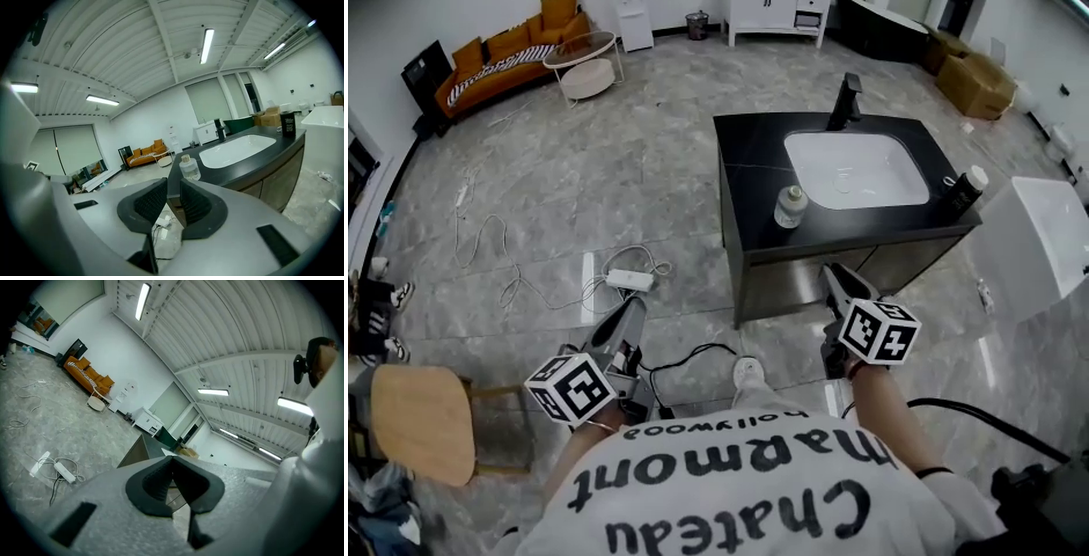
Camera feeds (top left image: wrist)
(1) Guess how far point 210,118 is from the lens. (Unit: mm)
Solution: 2960 mm
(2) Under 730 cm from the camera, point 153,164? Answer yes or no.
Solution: yes
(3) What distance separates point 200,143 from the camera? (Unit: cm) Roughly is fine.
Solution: 266 cm
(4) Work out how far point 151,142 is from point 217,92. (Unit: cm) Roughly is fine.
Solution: 348 cm
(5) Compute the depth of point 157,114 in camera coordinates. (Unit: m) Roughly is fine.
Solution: 3.23 m
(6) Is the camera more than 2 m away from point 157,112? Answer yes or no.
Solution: yes
